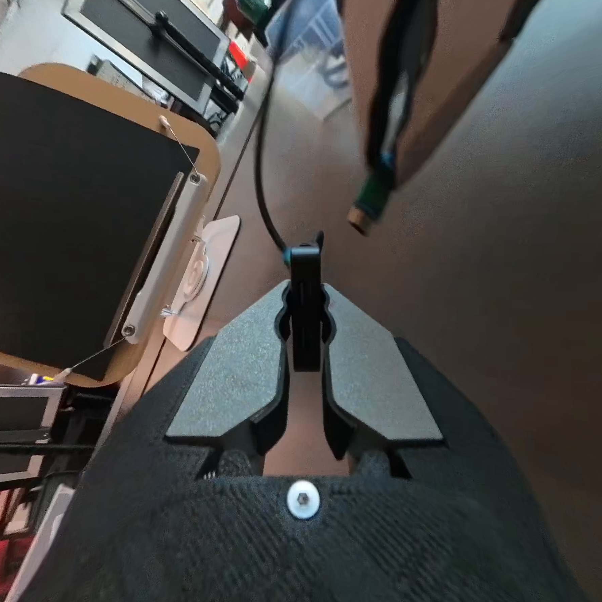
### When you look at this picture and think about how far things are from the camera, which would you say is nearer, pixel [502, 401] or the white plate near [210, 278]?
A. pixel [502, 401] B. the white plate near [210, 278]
A

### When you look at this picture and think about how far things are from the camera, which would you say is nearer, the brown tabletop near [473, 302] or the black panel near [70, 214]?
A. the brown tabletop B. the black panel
A

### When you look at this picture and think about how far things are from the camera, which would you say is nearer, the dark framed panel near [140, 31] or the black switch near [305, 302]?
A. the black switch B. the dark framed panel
A

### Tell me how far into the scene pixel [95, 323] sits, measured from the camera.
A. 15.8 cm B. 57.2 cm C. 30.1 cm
C

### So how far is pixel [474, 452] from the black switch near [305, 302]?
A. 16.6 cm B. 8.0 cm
B

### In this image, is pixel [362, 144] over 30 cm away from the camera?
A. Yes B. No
B

